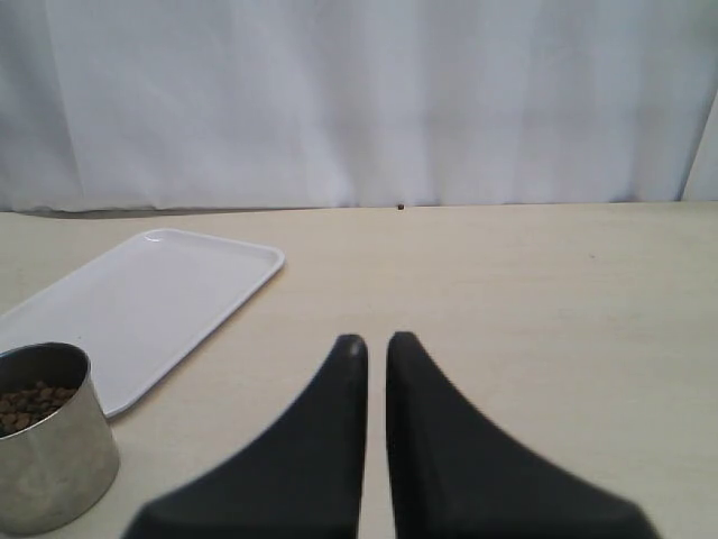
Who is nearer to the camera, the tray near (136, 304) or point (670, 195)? Should be the tray near (136, 304).
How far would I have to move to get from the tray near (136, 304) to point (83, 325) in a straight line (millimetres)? ~48mm
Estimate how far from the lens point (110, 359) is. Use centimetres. I'd estimate 46.0cm.
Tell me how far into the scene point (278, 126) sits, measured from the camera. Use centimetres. 66.4cm.
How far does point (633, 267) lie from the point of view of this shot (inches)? Around 21.9in.
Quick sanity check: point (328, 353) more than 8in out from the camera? Yes
